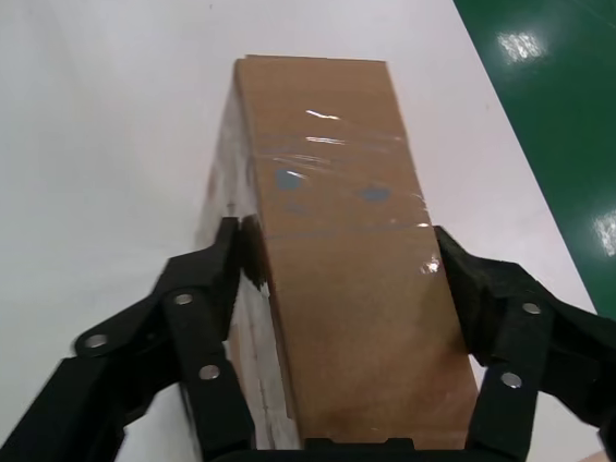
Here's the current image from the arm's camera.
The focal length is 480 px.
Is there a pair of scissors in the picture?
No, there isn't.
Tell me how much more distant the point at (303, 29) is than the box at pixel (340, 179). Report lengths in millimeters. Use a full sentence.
Taking the box at pixel (340, 179) as the reference, the point at (303, 29) is farther away by 282 mm.
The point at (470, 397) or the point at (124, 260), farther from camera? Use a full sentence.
In terms of distance to the camera, between the point at (470, 397) and the point at (124, 260) the larger belongs to the point at (124, 260).
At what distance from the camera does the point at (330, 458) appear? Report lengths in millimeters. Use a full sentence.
The depth of the point at (330, 458) is 71 mm.
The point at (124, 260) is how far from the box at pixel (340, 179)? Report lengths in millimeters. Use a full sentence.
From the box at pixel (340, 179) to the point at (124, 260) it is 245 mm.
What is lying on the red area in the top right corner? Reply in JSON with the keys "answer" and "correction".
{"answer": null, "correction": "The area in the top right corner is green, not red, and nothing is lying on it; it only shows some light reflections."}
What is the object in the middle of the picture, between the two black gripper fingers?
It is a brown cardboard box with clear tape on it.
